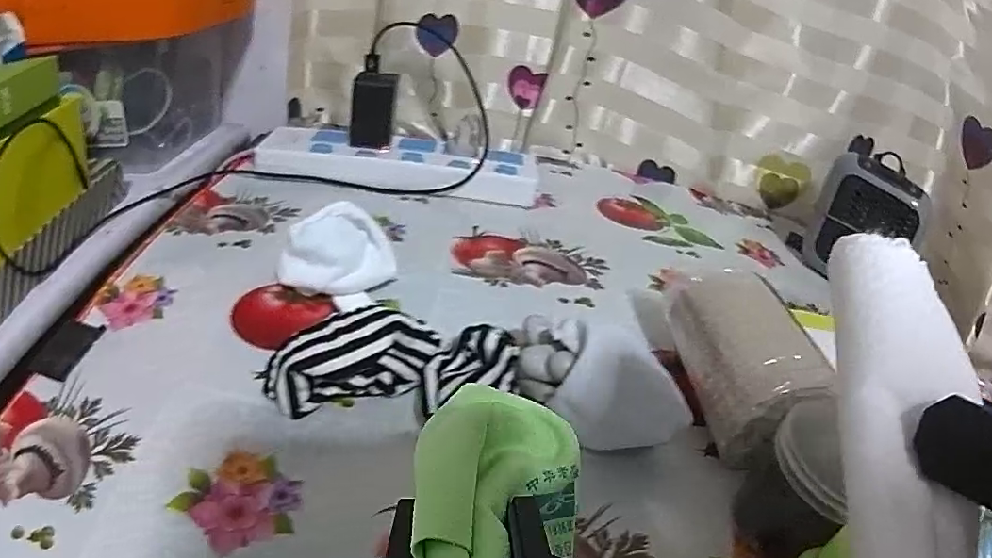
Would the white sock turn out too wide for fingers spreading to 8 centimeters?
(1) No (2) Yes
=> 1
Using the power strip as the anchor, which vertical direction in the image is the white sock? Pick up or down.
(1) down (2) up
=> 1
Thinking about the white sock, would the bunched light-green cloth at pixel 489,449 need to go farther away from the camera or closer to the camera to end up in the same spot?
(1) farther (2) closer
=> 1
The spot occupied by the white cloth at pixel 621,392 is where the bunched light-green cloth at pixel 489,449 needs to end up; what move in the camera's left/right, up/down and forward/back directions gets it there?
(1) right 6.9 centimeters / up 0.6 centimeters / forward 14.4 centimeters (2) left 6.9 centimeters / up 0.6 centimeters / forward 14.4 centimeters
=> 1
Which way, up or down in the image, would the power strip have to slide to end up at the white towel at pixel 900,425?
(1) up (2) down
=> 2
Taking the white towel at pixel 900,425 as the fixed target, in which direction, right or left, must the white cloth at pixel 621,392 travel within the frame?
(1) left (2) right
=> 2
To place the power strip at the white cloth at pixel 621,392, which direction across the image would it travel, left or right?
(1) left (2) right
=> 2
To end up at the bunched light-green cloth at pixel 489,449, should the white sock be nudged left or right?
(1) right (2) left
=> 1
